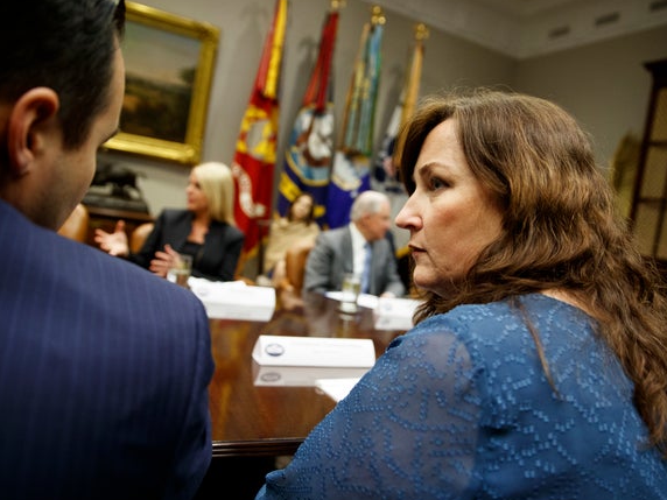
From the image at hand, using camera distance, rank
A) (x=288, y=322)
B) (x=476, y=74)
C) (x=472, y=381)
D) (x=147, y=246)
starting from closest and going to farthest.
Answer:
(x=472, y=381) < (x=288, y=322) < (x=147, y=246) < (x=476, y=74)

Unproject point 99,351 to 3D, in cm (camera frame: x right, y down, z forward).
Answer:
(-21, 9, 50)

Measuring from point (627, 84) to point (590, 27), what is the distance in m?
0.89

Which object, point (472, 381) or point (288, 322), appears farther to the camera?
point (288, 322)

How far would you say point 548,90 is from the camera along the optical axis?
6.79 meters

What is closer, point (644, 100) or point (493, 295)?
point (493, 295)

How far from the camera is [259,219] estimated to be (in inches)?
217

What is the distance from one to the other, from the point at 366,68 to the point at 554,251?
513 centimetres

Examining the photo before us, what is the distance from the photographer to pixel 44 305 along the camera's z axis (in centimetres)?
49

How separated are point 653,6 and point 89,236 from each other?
6.00m

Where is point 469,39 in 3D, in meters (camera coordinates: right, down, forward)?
(1.70, -2.64, 6.75)

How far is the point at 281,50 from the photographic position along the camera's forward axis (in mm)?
5306

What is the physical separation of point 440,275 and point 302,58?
5314 mm

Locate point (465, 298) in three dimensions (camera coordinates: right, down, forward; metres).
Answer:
(0.20, 0.07, 0.82)

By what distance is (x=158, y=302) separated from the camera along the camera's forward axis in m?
0.56

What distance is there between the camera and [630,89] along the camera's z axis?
19.1ft

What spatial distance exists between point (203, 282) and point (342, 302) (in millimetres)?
721

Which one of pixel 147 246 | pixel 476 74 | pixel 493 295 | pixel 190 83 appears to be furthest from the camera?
pixel 476 74

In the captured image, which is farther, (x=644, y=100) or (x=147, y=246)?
(x=644, y=100)

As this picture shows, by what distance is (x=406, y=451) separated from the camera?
61 centimetres

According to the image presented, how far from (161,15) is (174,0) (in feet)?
0.76

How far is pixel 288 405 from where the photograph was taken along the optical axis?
1.27 m

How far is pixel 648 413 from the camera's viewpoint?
0.68m
